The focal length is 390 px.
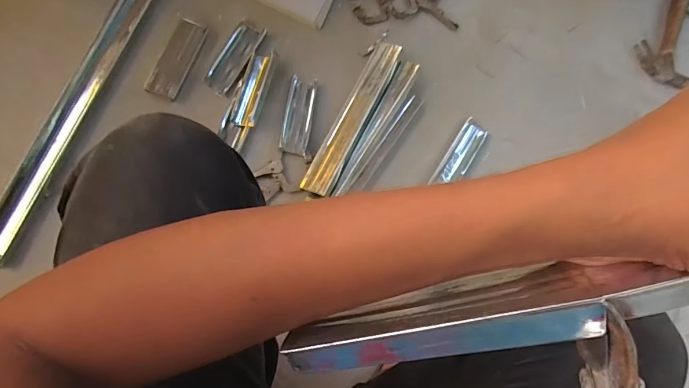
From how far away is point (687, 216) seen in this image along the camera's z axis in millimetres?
125

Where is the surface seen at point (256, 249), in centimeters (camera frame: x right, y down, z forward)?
(-3.7, 2.3, 16.4)

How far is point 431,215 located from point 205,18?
68.2 cm

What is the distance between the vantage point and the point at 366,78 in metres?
0.700

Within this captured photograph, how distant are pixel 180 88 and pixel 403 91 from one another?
1.250 feet

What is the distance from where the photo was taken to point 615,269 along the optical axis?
163mm

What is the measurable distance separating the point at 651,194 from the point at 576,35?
0.820 m

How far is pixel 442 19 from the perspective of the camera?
2.448ft

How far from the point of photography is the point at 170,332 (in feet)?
0.549

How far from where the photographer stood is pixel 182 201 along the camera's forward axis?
0.801 ft

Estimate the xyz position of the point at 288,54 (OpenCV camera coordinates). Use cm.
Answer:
(-10.0, -24.8, 69.3)

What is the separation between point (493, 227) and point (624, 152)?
51 millimetres

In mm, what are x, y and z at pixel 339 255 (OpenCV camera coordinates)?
(-2, 25, 157)

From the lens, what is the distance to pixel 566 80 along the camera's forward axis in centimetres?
76.4

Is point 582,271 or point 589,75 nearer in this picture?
point 582,271

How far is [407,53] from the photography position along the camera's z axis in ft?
2.348

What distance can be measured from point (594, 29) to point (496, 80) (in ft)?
0.822

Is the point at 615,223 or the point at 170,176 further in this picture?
the point at 170,176

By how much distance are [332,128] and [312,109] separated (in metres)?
0.049

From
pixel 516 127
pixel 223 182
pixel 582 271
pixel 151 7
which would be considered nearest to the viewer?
pixel 582 271

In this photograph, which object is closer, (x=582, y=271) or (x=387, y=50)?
(x=582, y=271)

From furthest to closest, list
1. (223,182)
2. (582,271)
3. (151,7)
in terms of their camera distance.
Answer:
(151,7) > (223,182) > (582,271)

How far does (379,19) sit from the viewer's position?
0.729m
